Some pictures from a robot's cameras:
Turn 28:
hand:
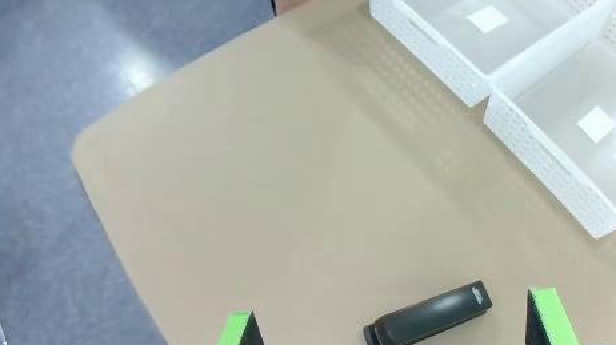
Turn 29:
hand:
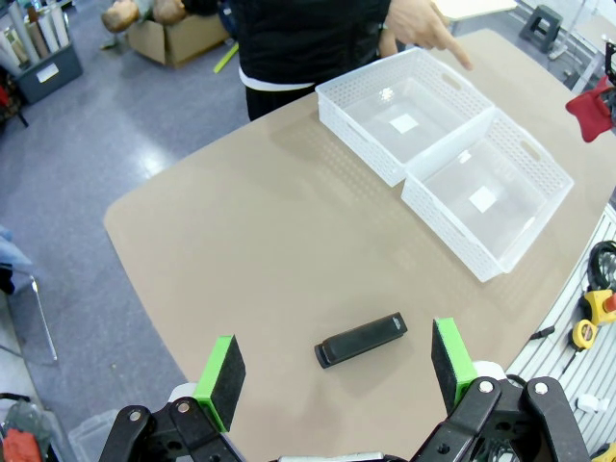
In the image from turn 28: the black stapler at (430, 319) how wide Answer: Approximately 0.03 metres
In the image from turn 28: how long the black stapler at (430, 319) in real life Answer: Approximately 0.12 metres
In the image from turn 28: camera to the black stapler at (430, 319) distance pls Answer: Approximately 0.41 metres
